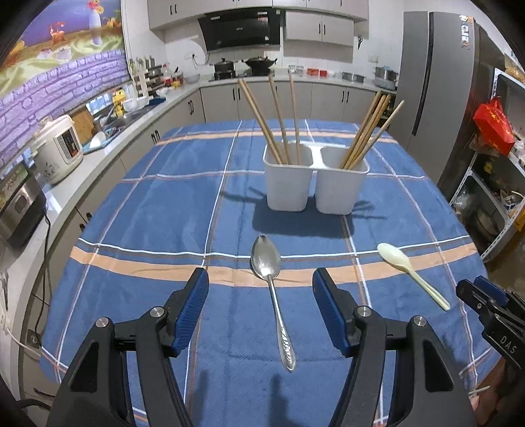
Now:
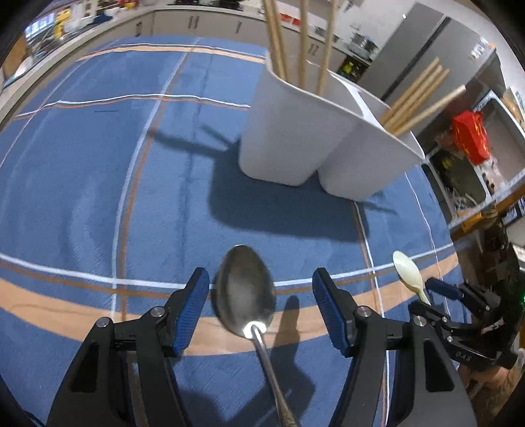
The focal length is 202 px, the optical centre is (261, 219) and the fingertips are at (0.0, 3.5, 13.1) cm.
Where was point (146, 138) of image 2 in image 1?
[219, 196]
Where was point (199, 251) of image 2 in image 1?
[246, 243]
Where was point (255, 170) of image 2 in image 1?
[275, 206]
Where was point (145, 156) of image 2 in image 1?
[220, 204]
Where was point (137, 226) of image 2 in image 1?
[217, 234]
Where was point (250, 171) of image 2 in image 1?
[273, 207]
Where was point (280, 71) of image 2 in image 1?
[275, 154]
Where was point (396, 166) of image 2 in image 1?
[350, 185]
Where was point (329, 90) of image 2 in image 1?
[304, 155]
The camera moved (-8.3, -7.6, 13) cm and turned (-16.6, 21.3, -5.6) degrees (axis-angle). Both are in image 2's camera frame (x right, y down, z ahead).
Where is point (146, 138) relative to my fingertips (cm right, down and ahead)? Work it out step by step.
In image 1: (219, 196)
Lens distortion: too large to triangulate
Depth by eye ~ 15.1 cm
Right of the camera ~ -10.4 cm
Down from the camera ~ -7.3 cm
Offset = (right, down, depth) - fingertips = (-10.4, -7.3, 15.1) - (0.0, 3.5, 13.1) = (-10.4, -10.8, 2.0) cm
Between the fingers? no
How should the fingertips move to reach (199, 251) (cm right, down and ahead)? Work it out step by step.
In image 1: (246, 243)
Lens distortion: small
Corrected for the turn = (246, 243) rotated by (16.6, -21.3, 5.6) degrees = (164, 177)
Shift in y = 177 - 251 = -74 px
Pixels from centre = 177 - 219 = -42 px
Depth = (focal length * move down - pixels from centre * move ahead) / shift = (202 * (-7.6) - (-42) * 13) / (-74) = (-1535.2 - (-546)) / (-74) = -989.2 / (-74) = 13.4 cm
Right of the camera ~ -4.3 cm
Down from the camera ~ 2.2 cm
Offset = (right, down, depth) - fingertips = (-4.3, 2.2, 13.4) - (0.0, 3.5, 13.1) = (-4.3, -1.3, 0.3) cm
Between the fingers? maybe
